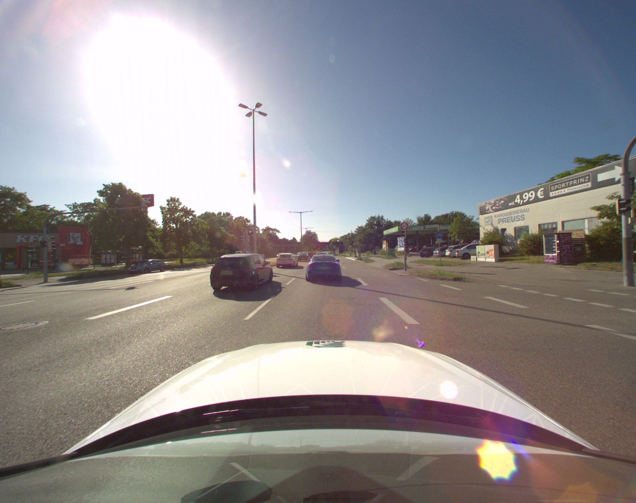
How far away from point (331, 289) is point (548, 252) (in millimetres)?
15944

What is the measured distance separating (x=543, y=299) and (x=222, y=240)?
187 feet

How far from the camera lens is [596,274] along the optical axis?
37.9ft

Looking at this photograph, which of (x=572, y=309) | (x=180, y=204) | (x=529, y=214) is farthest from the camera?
(x=180, y=204)

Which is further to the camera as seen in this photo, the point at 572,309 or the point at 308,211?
the point at 308,211

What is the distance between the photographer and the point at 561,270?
13271 millimetres

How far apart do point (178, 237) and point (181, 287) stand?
123ft

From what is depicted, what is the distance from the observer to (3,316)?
6298mm

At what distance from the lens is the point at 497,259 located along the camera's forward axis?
768 inches

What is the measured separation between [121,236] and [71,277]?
32.8 feet

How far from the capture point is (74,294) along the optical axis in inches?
408

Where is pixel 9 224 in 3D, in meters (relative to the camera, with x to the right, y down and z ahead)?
(-60.92, -4.85, 46.37)

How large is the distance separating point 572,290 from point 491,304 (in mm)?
4408

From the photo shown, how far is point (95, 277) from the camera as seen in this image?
71.5ft

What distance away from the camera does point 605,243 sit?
13.9 m

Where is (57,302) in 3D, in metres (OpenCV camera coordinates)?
(-9.25, 1.80, 8.32)

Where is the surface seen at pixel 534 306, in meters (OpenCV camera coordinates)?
(5.60, 1.48, 6.28)

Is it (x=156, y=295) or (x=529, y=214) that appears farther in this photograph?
(x=529, y=214)

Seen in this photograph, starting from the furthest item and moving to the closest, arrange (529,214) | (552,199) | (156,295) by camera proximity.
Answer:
(529,214) > (552,199) > (156,295)

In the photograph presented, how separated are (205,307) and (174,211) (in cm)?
4471

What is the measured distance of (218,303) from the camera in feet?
24.0

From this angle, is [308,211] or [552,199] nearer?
[552,199]

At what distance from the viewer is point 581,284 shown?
31.5 feet
